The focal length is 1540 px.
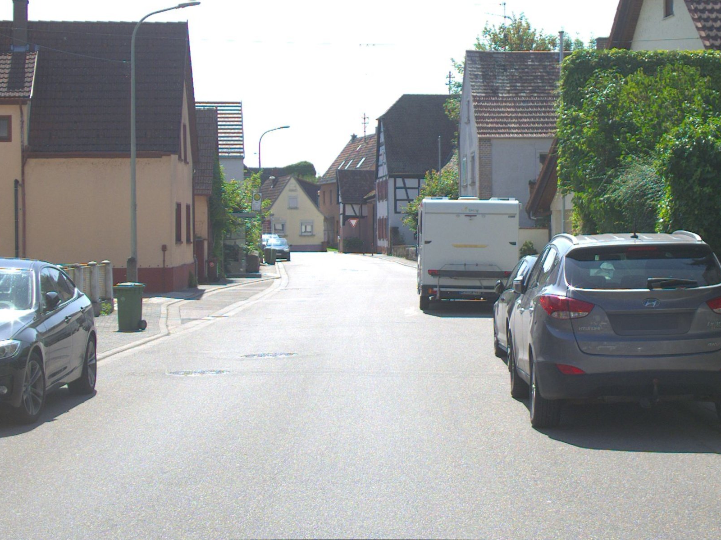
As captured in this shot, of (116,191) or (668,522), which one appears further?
(116,191)

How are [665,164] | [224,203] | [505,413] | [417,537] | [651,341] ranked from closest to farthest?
[417,537] < [651,341] < [505,413] < [665,164] < [224,203]

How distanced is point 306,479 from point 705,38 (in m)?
29.7

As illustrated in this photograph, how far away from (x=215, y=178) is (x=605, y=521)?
173 ft

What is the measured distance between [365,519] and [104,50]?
44.3 m

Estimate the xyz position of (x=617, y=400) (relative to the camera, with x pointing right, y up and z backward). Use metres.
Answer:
(2.07, -1.04, -12.42)

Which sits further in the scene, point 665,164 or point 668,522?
point 665,164

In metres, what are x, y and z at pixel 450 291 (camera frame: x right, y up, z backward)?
(2.08, -0.51, -35.77)

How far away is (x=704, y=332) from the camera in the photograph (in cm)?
1229

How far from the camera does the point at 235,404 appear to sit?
15500 millimetres

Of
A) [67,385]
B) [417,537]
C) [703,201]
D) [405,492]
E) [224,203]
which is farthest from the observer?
[224,203]

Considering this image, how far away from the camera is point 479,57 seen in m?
69.1

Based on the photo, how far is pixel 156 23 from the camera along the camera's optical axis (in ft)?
140

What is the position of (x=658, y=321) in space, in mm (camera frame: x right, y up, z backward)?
(2352, -399, -12198)

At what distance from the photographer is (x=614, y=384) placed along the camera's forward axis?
40.3 feet

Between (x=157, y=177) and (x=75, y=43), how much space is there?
592 cm

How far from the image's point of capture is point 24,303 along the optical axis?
15.2 m

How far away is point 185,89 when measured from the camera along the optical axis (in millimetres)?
50814

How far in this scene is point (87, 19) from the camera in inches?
2051

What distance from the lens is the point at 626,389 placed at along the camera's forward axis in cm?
1232

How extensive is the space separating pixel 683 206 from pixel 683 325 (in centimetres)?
737

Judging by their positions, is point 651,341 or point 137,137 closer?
point 651,341

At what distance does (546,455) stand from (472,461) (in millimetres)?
611
